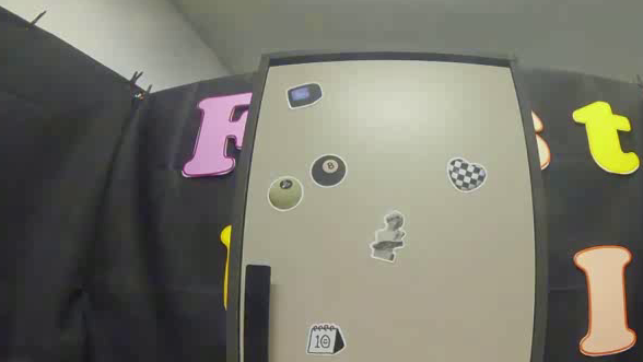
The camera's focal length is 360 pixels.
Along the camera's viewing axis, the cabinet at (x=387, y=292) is 372mm out.
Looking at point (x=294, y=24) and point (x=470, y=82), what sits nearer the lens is point (x=470, y=82).
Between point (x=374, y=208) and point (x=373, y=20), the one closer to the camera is point (x=374, y=208).
